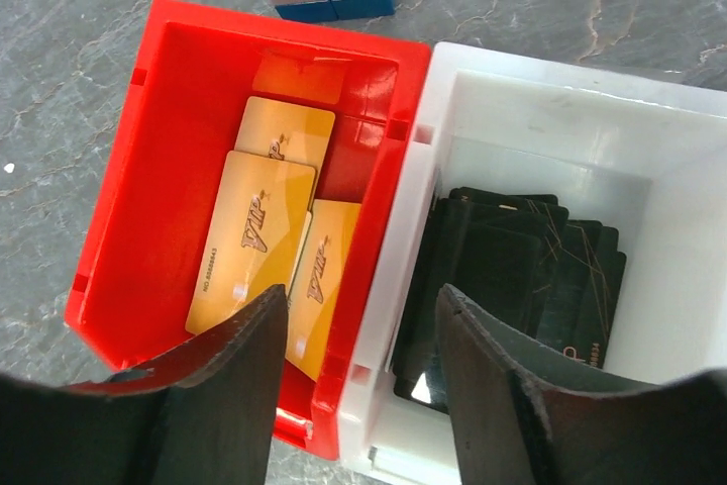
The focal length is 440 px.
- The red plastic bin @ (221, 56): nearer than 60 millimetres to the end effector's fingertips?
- no
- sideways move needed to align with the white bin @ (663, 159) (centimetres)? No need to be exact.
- right by 13 centimetres
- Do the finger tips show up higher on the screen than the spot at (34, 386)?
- yes
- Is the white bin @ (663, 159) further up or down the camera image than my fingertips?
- up
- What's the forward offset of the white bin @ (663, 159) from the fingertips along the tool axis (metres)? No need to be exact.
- 0.06 metres
